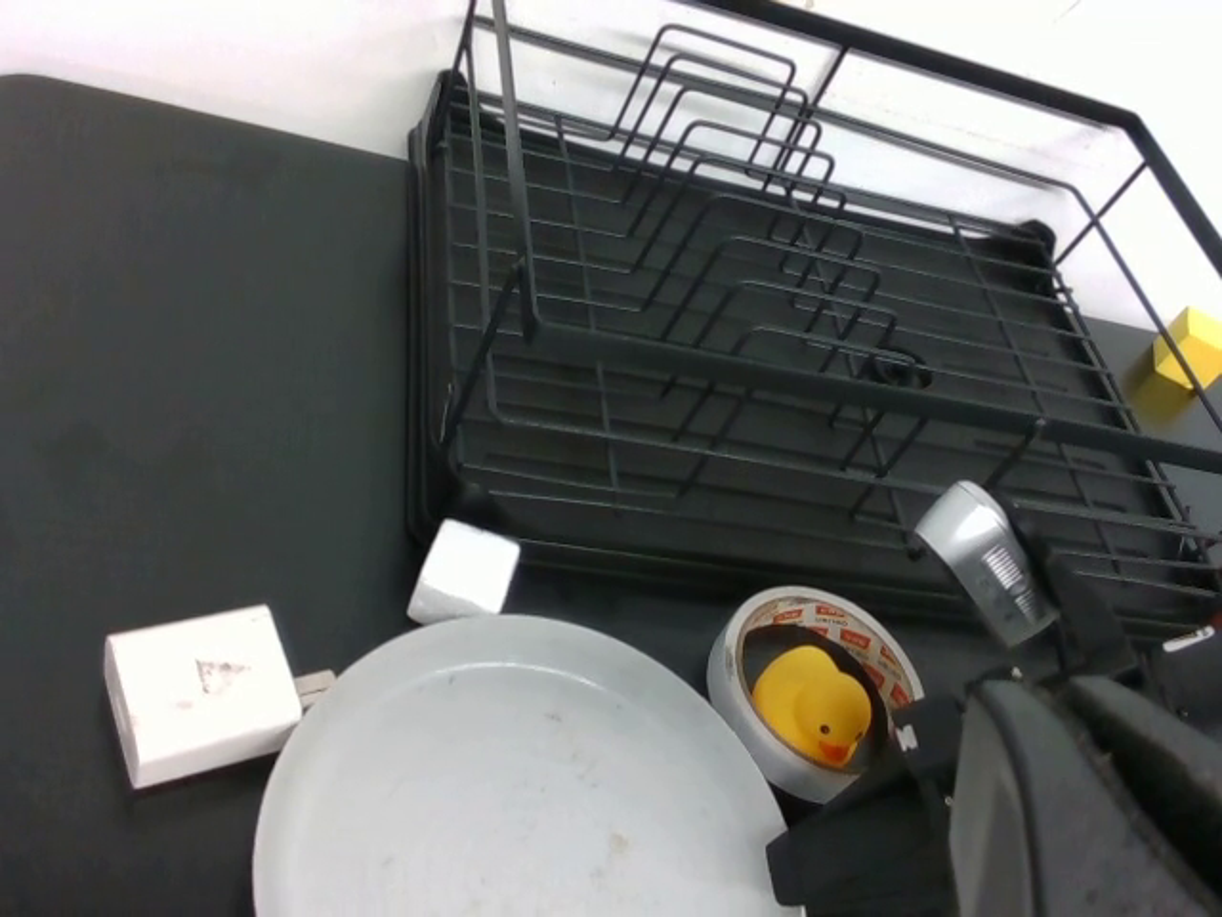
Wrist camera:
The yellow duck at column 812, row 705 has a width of 0.05 m.
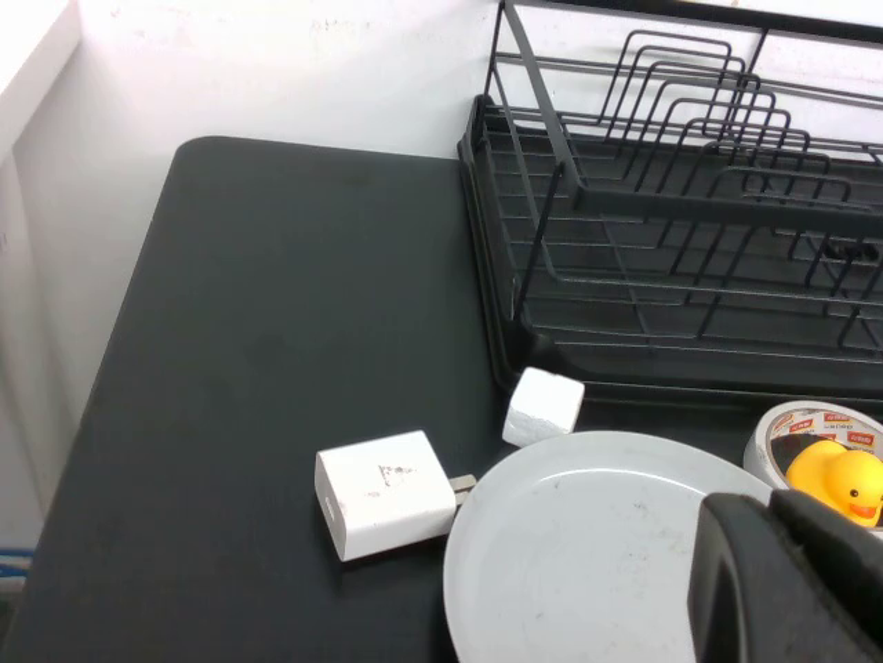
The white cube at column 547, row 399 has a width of 0.03 m.
